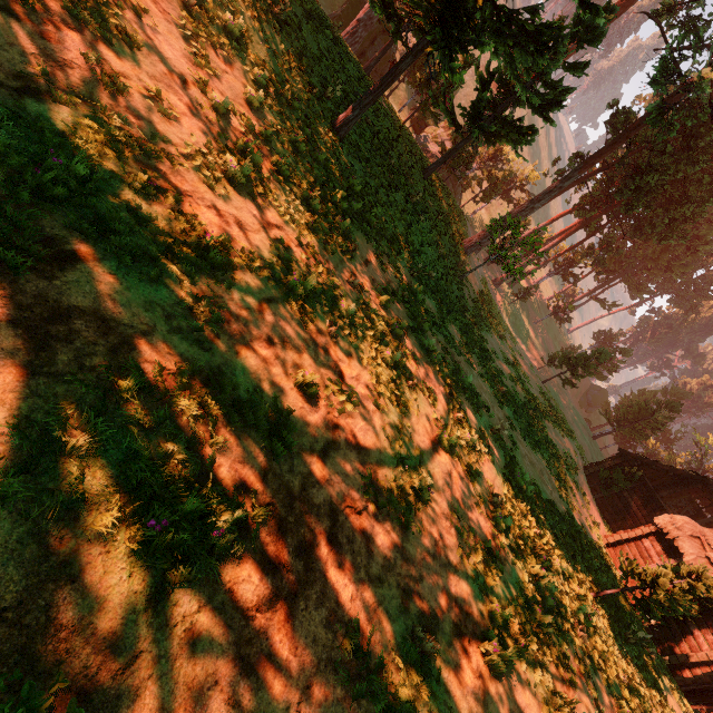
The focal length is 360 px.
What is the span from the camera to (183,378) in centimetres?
443

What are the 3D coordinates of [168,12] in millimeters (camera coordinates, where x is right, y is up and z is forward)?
(-4624, 8466, 8781)

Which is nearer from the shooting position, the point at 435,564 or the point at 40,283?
the point at 40,283

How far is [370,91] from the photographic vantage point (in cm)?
1365

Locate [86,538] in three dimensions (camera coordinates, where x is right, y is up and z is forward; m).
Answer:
(-2.22, -1.49, 2.92)

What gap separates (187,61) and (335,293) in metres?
6.61

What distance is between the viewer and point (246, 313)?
616cm

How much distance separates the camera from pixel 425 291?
56.0 ft

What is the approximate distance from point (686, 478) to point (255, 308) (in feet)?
103

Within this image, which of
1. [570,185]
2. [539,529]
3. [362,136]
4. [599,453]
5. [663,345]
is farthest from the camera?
[663,345]

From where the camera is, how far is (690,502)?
23.8m

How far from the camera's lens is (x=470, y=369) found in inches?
632

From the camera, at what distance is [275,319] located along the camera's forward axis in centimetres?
671

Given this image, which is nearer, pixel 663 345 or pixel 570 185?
pixel 570 185

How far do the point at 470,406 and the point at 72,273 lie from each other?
11.9 metres

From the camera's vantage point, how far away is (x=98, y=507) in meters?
3.10

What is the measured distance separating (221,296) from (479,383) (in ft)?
42.2

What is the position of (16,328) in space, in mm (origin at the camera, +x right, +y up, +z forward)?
(-3136, 262, 3285)

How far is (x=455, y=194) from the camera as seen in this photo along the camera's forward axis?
41062mm

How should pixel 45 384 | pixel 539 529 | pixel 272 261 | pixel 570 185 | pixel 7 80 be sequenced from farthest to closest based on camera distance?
pixel 570 185
pixel 539 529
pixel 272 261
pixel 7 80
pixel 45 384

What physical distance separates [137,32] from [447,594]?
12.8 m

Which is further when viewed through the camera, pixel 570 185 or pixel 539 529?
pixel 570 185

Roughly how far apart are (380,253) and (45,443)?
495 inches
